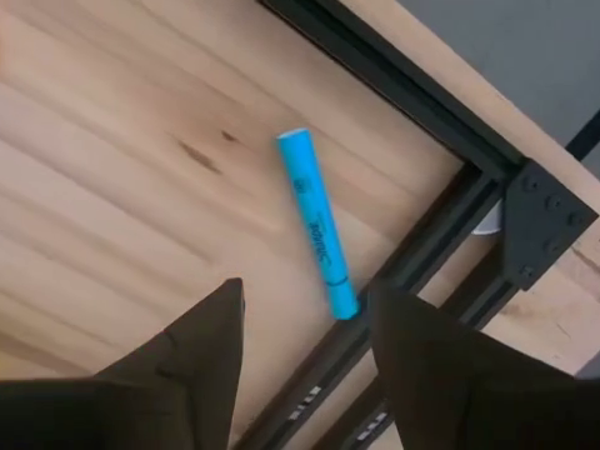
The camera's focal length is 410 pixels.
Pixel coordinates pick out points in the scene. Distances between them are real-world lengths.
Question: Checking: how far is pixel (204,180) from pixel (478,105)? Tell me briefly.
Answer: Approximately 6.3 inches.

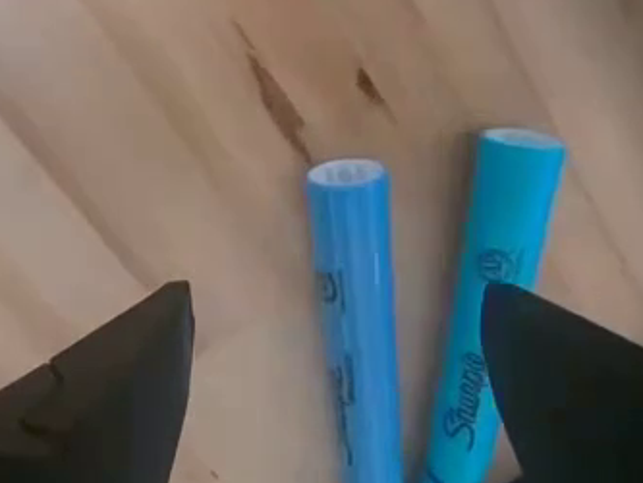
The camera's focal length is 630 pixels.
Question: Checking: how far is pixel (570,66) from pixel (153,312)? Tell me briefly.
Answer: Approximately 4.2 inches.

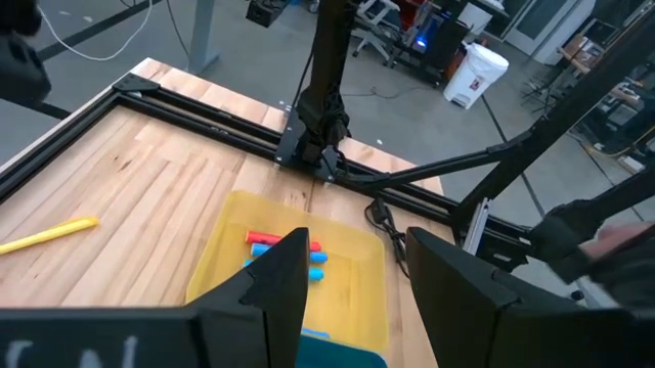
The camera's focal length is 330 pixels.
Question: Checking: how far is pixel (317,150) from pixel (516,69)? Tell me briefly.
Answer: Approximately 228.8 inches.

